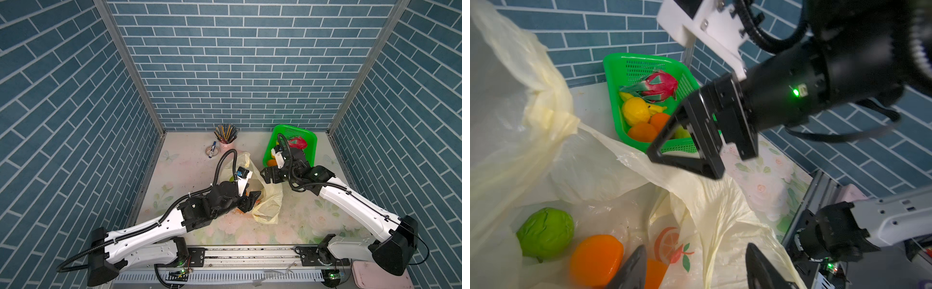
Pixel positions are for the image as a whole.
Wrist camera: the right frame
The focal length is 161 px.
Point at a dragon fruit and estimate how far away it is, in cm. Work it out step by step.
Position in the image: (661, 86)
Endpoints: (628, 92), (678, 82)
Span in the image = sqrt((678 - 628)**2 + (92 - 82)**2) = 51 px
Actual span ~ 16.7 cm
Distance from the camera = focal length * actual span / span in the image = 161 * 16.7 / 51 = 52.7 cm
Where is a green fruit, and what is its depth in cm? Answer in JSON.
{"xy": [545, 234], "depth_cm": 24.4}
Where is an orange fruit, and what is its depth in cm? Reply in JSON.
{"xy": [597, 260], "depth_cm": 24.9}
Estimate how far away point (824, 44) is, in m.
0.099
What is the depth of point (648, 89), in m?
0.487
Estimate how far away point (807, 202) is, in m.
0.500
